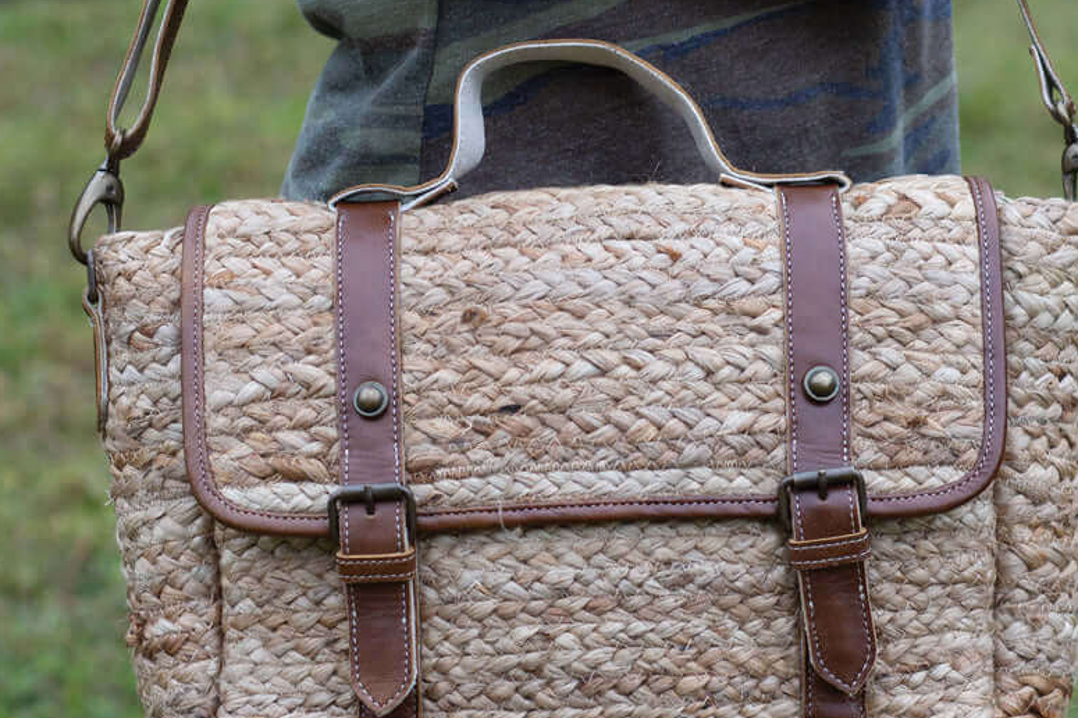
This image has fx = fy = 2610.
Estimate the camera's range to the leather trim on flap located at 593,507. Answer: Roughly 99.5 centimetres.
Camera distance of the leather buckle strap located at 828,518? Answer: Roughly 99.6 centimetres.
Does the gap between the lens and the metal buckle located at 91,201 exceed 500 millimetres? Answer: Yep.
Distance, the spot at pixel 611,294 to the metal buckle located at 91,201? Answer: Roughly 22.3 centimetres.
